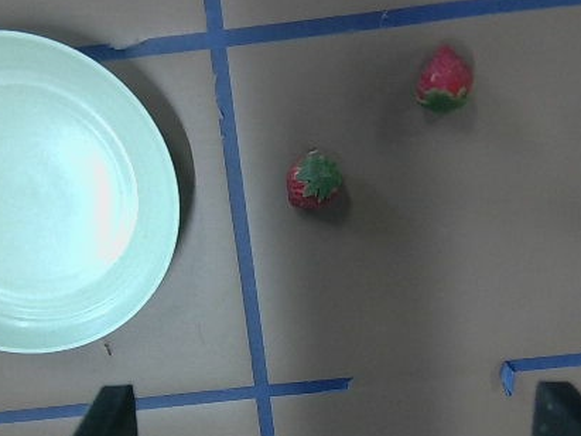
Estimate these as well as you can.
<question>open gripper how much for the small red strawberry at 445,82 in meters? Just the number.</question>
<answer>0.027</answer>
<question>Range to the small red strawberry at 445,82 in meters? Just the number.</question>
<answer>0.369</answer>
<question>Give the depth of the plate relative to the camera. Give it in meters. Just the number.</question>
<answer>0.413</answer>
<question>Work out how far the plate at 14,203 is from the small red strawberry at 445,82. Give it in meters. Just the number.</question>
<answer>0.270</answer>
